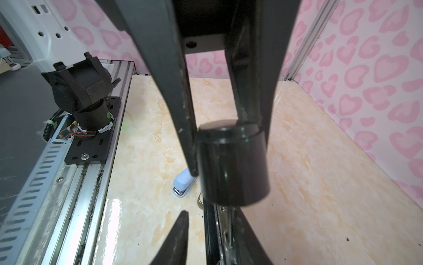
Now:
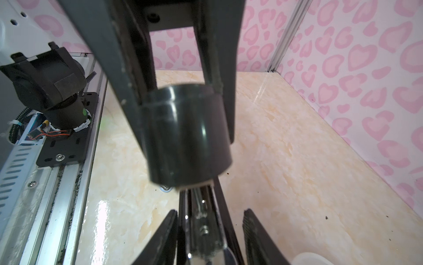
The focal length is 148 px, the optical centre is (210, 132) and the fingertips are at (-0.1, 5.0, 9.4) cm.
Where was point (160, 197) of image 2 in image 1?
[174, 202]
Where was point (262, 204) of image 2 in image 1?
[277, 218]
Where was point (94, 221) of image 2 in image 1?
[112, 220]
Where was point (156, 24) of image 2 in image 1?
[192, 49]
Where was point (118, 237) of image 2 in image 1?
[132, 238]
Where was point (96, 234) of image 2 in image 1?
[113, 233]
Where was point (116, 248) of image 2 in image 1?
[130, 249]
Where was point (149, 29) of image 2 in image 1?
[185, 53]
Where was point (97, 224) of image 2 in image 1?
[113, 223]
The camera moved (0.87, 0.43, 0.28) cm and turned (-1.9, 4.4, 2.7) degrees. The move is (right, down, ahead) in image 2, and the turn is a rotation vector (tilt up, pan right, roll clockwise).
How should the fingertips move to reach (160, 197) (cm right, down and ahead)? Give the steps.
Match in image 1: (174, 202)
Lens distortion: small
Corrected for the turn = (174, 202) rotated by (1.9, -4.4, -2.7) degrees = (166, 199)
Disparity in x = 166 - 160 = 6 px, too small to triangulate
Depth ≈ 27.8 cm
Right of the camera ≈ -9.3 cm
Down from the camera ≈ 11.4 cm
Offset = (right, down, depth) - fingertips = (-9.3, 11.4, 27.8) - (-0.1, 5.0, 9.4) = (-9.2, 6.4, 18.4) cm
Between the fingers? no
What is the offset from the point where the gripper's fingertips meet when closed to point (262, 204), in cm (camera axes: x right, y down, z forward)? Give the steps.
Match in image 1: (277, 218)
Lens distortion: small
Corrected for the turn = (277, 218) rotated by (1.9, -4.4, -2.7) degrees = (266, 206)
Disparity in x = 266 - 262 = 4 px, too small to triangulate
Depth ≈ 30.8 cm
Right of the camera ≈ 10.9 cm
Down from the camera ≈ 13.9 cm
Offset = (right, down, depth) - fingertips = (10.9, 13.9, 30.8) - (-0.1, 5.0, 9.4) = (11.0, 8.9, 21.4) cm
Between the fingers? no
